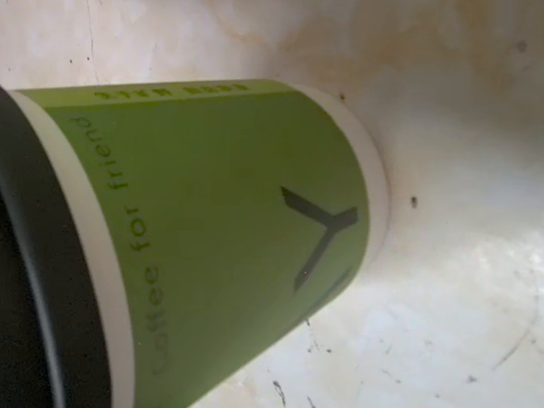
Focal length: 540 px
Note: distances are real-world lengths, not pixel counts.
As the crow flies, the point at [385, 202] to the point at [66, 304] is 104 mm.
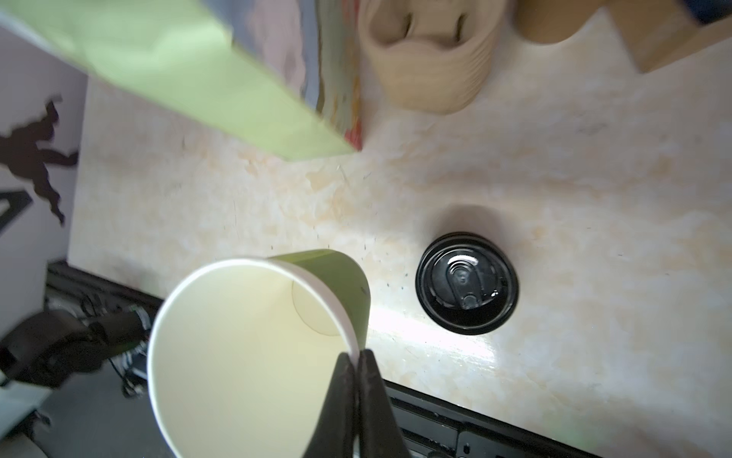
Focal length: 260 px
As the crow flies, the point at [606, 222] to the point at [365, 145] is 260 mm.
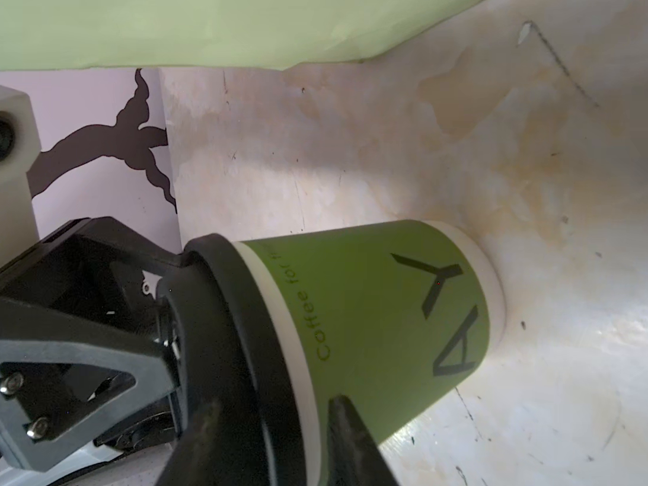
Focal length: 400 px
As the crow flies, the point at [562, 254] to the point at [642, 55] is 60 mm.
